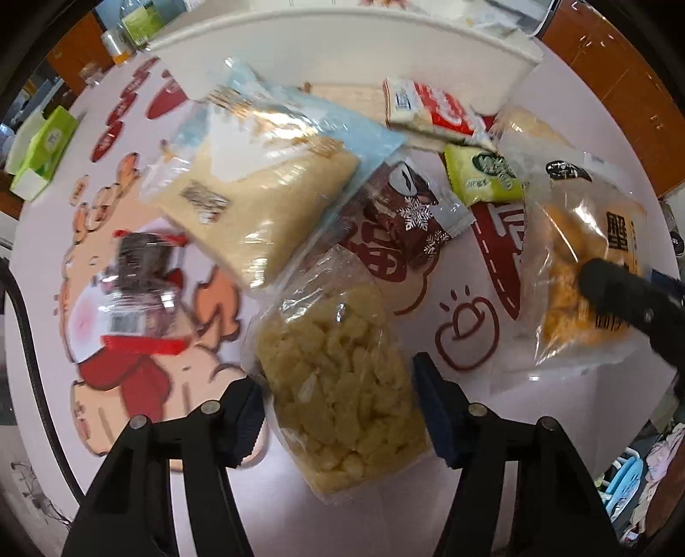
| pixel (324,429) z-depth | 3.4 inches |
| distant one of pixel (281,209), pixel (302,438) | pixel (281,209) |
| range offset pixel (231,479) behind pixel (353,379) | 1.3 inches |
| measured depth of pixel (301,116) | 5.2 inches |
| camera-to-pixel (337,397) distance | 3.5 inches |
| pixel (302,438) → pixel (281,209) length | 4.1 inches |
